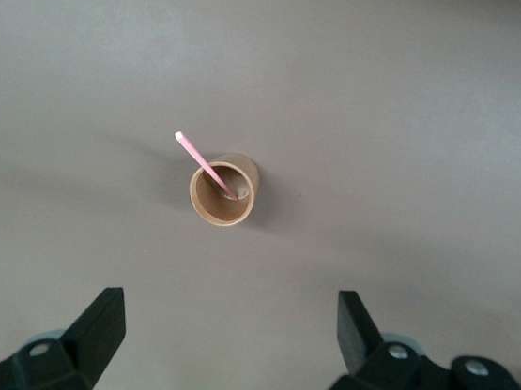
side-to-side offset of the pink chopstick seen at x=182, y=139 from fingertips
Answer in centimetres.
6.5 cm left
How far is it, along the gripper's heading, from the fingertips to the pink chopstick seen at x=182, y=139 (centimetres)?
21.9 cm
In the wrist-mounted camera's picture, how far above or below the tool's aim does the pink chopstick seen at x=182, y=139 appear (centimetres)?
6.3 cm up
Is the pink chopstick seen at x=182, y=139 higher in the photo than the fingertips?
yes
